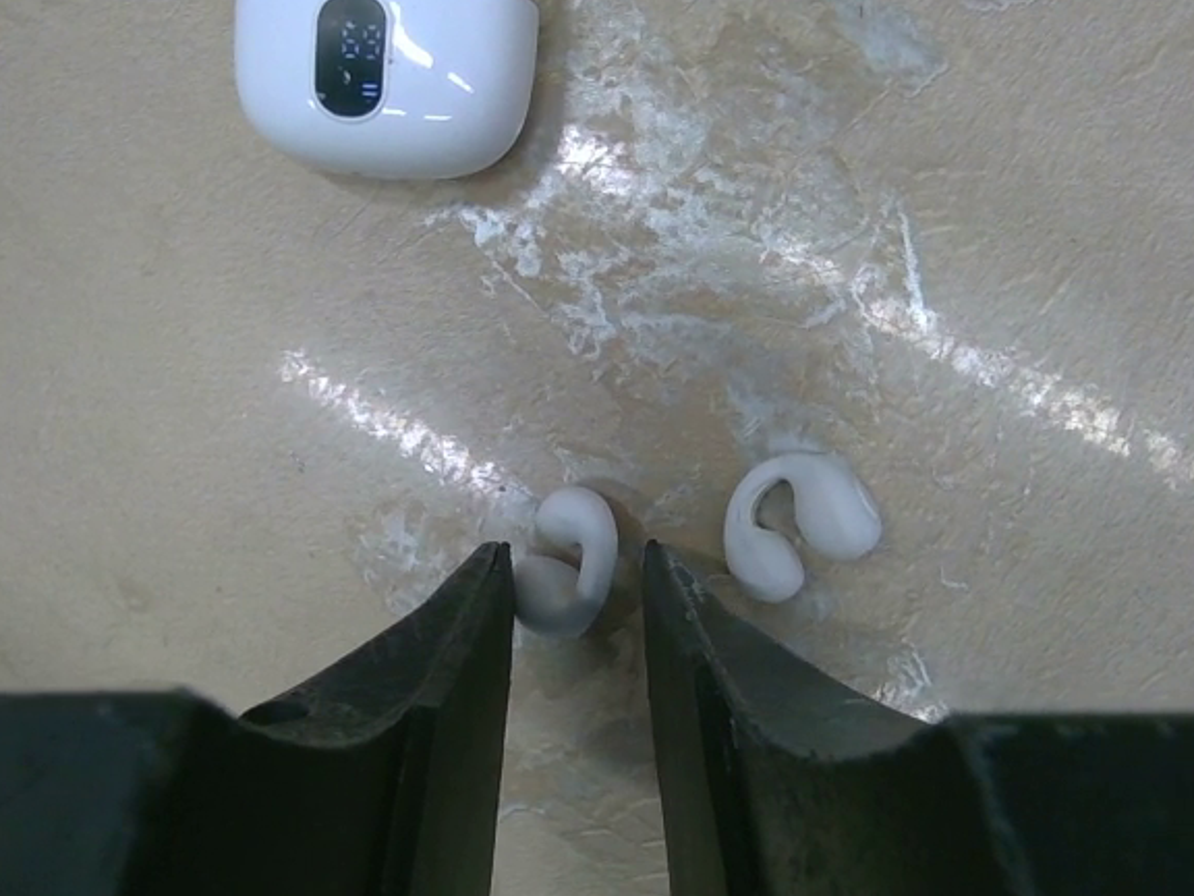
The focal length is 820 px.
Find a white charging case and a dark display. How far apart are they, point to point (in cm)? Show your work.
White charging case: at (384, 65), depth ~ 13.1 cm
Dark display: at (351, 23), depth ~ 13.1 cm
Difference across the image ~ 0.9 cm
Depth difference = 13.1 - 13.1 = 0.0 cm
Total distance = sqrt(difference across the image**2 + depth difference**2) = sqrt(0.9**2 + 0.0**2) = 0.9 cm
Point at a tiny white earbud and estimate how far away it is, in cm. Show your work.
Pixel: (558, 600)
Edge pixels: (541, 634), (594, 494)
Size in pixels = sqrt((594 - 541)**2 + (634 - 494)**2) = 150 px
Actual size ~ 2.8 cm
Distance from the camera = focal length * actual size / size in pixels = 820 * 2.8 / 150 = 15.3 cm
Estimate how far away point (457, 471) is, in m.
0.163
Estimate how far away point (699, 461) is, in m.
0.152
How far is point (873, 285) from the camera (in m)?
0.142
